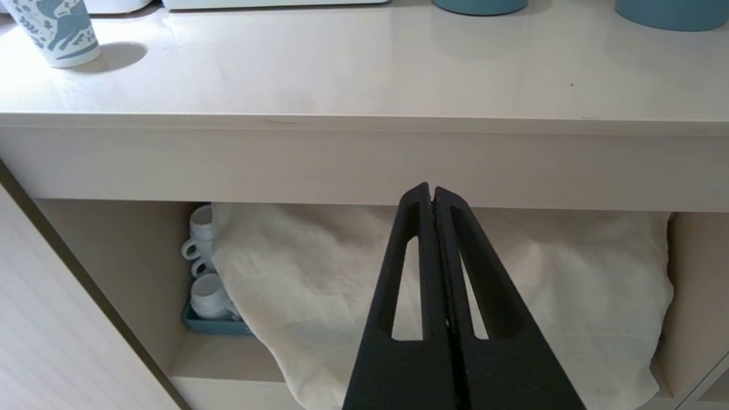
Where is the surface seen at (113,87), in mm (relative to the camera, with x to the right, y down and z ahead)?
(-235, -111, 449)

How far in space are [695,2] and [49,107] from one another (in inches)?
24.91

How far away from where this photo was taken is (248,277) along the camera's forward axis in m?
0.724

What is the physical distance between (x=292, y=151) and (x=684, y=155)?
0.337 meters

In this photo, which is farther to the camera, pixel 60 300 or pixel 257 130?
pixel 60 300

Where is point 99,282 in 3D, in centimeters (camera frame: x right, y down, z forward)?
(-34.0, 10.0, 60.7)

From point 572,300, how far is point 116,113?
2.005ft

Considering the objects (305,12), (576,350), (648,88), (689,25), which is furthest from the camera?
(576,350)

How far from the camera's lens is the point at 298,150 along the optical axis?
41.3 cm

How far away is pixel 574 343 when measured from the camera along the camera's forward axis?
676 millimetres

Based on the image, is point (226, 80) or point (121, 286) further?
point (121, 286)

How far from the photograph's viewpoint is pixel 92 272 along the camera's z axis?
1.946 ft

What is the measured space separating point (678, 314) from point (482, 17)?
526 millimetres

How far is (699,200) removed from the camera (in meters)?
0.403

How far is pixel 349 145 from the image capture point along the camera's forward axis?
40.2cm

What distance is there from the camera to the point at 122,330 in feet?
2.149

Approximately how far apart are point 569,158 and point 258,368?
1.955 feet

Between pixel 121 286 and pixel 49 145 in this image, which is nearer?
pixel 49 145

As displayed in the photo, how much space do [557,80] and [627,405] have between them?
54.2 cm

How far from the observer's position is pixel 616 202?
0.414 metres

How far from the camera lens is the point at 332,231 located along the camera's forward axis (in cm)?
71.2

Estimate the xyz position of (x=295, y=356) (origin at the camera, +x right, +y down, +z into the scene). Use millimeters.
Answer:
(-107, 236, 721)

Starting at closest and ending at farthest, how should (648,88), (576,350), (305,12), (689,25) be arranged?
(648,88) → (689,25) → (305,12) → (576,350)
